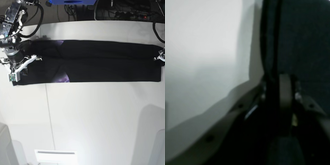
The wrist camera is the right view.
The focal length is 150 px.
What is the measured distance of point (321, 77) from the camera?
0.404 ft

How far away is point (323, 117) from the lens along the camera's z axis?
69 mm

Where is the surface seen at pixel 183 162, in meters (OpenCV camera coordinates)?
(-0.021, 0.028, 0.054)

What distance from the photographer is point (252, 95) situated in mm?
98

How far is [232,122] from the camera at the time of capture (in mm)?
75

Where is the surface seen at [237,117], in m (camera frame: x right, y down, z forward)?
(-0.005, 0.018, 0.078)

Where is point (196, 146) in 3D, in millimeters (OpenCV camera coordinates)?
(-19, 25, 62)

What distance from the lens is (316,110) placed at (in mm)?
75

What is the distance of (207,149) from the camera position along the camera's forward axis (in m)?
0.059

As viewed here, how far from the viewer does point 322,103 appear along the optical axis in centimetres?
12.2

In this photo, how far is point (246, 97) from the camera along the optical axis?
0.316 feet

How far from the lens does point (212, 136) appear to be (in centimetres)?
6.7
